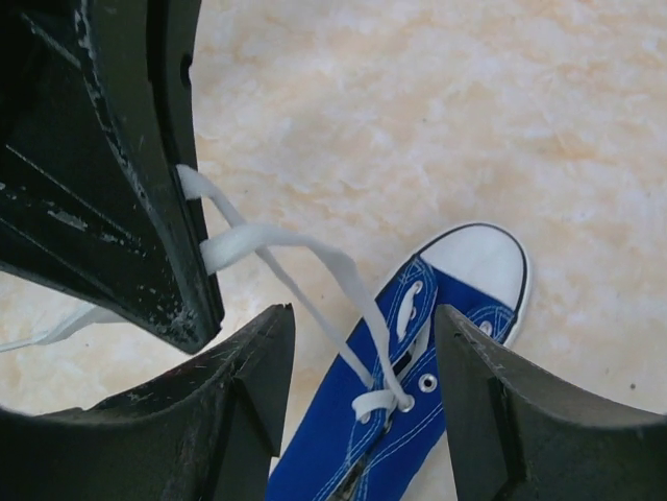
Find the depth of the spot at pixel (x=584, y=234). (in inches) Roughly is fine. About 13in.
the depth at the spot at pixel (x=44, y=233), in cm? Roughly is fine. Depth: 13cm.
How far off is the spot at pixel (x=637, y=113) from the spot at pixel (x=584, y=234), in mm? Close to 130mm.
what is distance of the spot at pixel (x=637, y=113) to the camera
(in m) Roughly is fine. Roughly 0.36m from the viewpoint.
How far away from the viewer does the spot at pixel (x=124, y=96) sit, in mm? Its depth is about 100mm.
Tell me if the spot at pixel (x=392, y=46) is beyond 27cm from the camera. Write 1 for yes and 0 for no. 1
